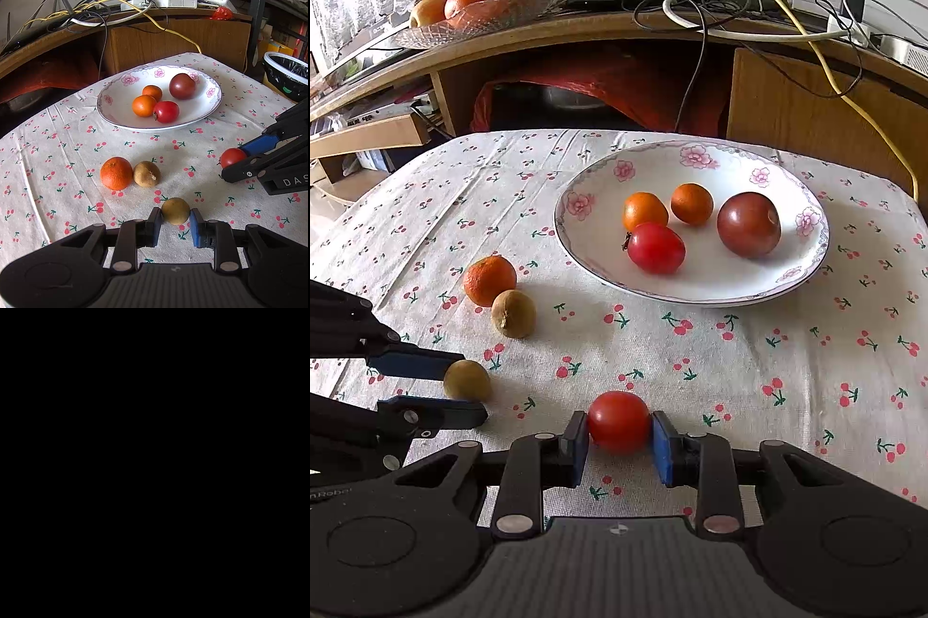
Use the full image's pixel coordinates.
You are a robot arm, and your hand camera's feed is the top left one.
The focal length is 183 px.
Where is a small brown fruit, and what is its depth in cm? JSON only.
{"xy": [175, 210], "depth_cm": 14.5}
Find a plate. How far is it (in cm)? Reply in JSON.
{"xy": [115, 98], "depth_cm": 26.7}
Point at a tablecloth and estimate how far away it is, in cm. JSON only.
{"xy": [52, 147], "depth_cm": 22.2}
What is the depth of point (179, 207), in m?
0.15
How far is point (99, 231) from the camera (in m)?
0.09
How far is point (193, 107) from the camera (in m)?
0.26
